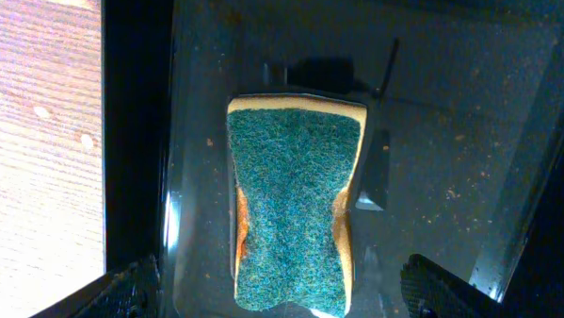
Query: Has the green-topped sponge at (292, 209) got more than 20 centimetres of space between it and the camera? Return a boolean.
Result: false
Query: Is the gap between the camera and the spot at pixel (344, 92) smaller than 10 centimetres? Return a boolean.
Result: false
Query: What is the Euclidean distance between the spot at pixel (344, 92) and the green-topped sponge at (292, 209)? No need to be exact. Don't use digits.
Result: six centimetres
